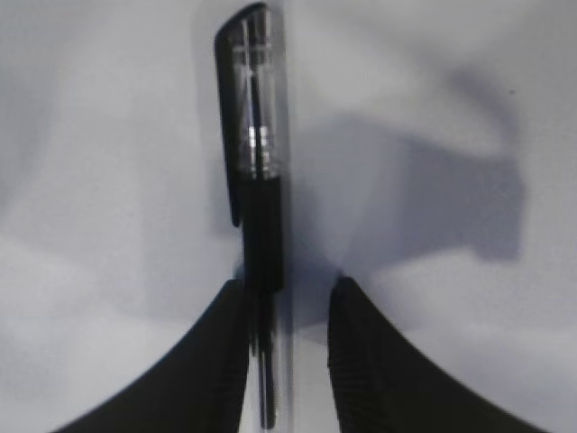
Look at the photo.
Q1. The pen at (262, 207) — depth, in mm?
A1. 106mm.

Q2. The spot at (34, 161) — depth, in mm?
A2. 114mm.

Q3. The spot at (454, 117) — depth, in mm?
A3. 103mm.

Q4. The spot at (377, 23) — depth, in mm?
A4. 99mm.

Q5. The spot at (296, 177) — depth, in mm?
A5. 110mm.

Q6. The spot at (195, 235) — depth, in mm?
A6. 117mm.

